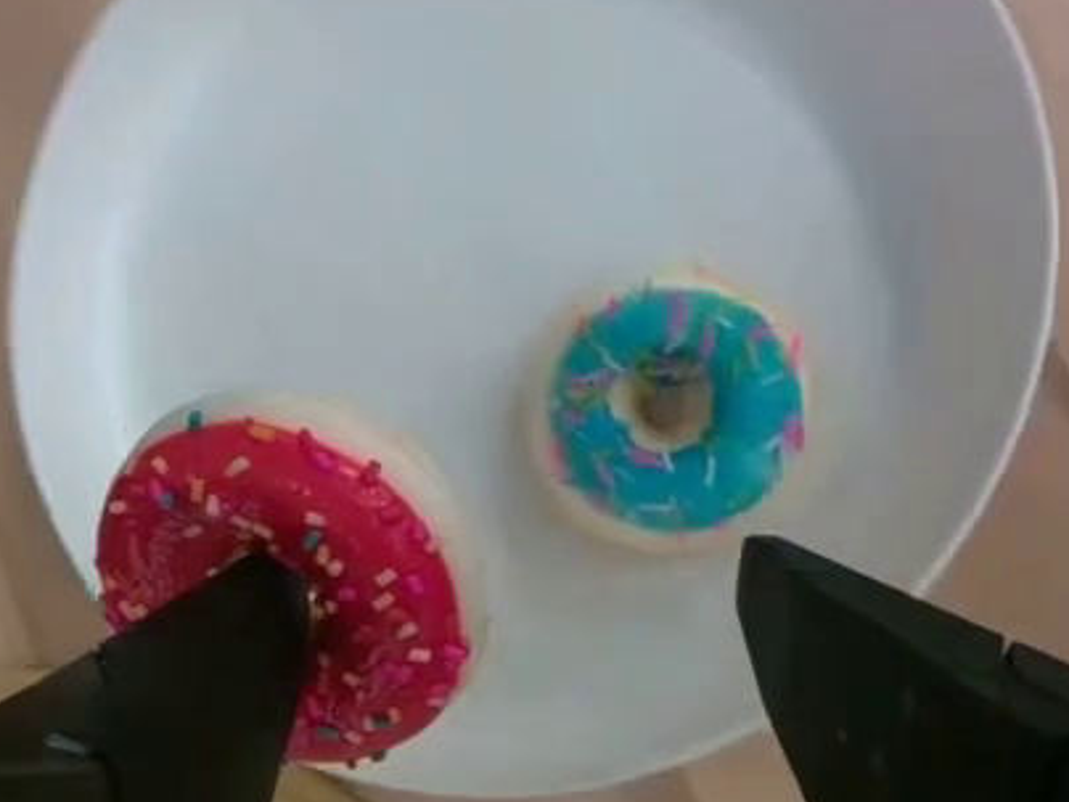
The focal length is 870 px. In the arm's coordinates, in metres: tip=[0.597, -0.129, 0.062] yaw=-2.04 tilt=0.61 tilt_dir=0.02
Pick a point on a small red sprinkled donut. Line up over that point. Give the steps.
Small red sprinkled donut: at (379, 570)
Where the gripper would land: (609, 585)
Error right in the image ≈ -0.014 m
Error up in the image ≈ 0.002 m
Image right, in the arm's axes = (cos(yaw), sin(yaw)) = (cos(-2.04), sin(-2.04)) = (-0.452, -0.892)
Image up, in the arm's axes = (-sin(yaw), cos(yaw)) = (0.892, -0.452)
Move = error right × image right + error up × image up = -0.014 × (-0.452, -0.892) + 0.002 × (0.892, -0.452) = (0.008, 0.012) m
Goal = tip + move = (0.597, -0.129) + (0.008, 0.012) = (0.605, -0.117) m
Distance to move = √(0.008² + 0.012²) = 0.014 m
Already lined up (within 0.02 m)? 0.014 < 0.02, so yes
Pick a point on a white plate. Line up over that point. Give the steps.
White plate: at (414, 128)
Where the gripper would land: (609, 585)
Error right in the image ≈ -0.039 m
Error up in the image ≈ 0.098 m
Image right, in the arm's axes = (cos(yaw), sin(yaw)) = (cos(-2.04), sin(-2.04)) = (-0.452, -0.892)
Image up, in the arm's axes = (-sin(yaw), cos(yaw)) = (0.892, -0.452)
Move = error right × image right + error up × image up = -0.039 × (-0.452, -0.892) + 0.098 × (0.892, -0.452) = (0.105, -0.010) m
Goal = tip + move = (0.597, -0.129) + (0.105, -0.010) = (0.702, -0.139) m
Distance to move = √(0.105² + (-0.010)²) = 0.105 m
Already lined up (within 0.02 m)? 0.105 ≥ 0.02, so no
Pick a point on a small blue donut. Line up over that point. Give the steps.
Small blue donut: at (678, 408)
Where the gripper would land: (609, 585)
Error right in the image ≈ 0.014 m
Error up in the image ≈ 0.030 m
Image right, in the arm's axes = (cos(yaw), sin(yaw)) = (cos(-2.04), sin(-2.04)) = (-0.452, -0.892)
Image up, in the arm's axes = (-sin(yaw), cos(yaw)) = (0.892, -0.452)
Move = error right × image right + error up × image up = 0.014 × (-0.452, -0.892) + 0.030 × (0.892, -0.452) = (0.020, -0.026) m
Goal = tip + move = (0.597, -0.129) + (0.020, -0.026) = (0.617, -0.155) m
Distance to move = √(0.020² + (-0.026)²) = 0.033 m
Already lined up (within 0.02 m)? 0.033 ≥ 0.02, so no
